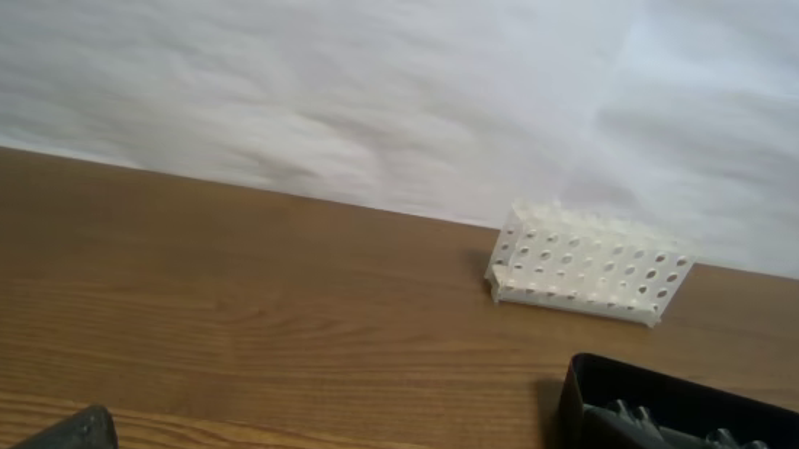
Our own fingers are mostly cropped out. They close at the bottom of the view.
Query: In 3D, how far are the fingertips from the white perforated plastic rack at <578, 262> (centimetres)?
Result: 43.7 centimetres.
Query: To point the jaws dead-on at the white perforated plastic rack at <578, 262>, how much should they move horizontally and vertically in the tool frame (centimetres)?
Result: 21.2 centimetres to the right, 13.3 centimetres down.
